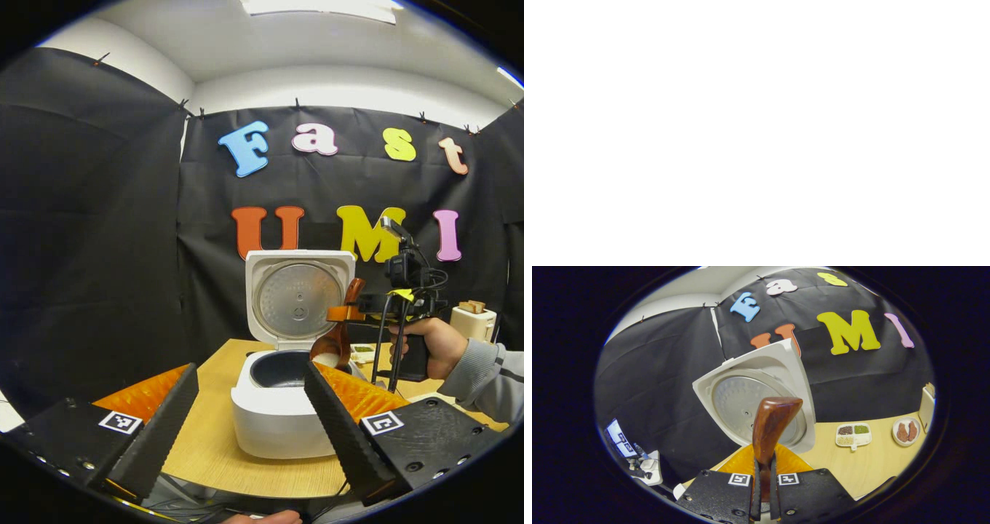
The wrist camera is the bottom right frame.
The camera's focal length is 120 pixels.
Depth check: is the spoon handle at x=771, y=427 in front of point x=722, y=324 from the camera's point of view? -> yes
Does point x=707, y=448 appear deeper in the image than point x=686, y=335? -> yes
I want to know how far point x=719, y=472 is from the spoon handle at x=771, y=427. (Unit: millimeters) -> 56 mm
Camera-to-point x=851, y=408 range (millimeters)? -> 535 mm
Estimate the distance from the camera to point x=719, y=472. (Unit: millimeters) -> 63 mm
Please tell me the depth of point x=722, y=343 as seen from the camera. (Unit: millimeters) -> 725 mm
Give the 3D distance separating point x=669, y=438 and point x=722, y=343. (Unit: millimeters) -> 900 mm
Determine the distance from point x=707, y=448 to point x=851, y=408. (Unit: millimeters) -> 1120 mm
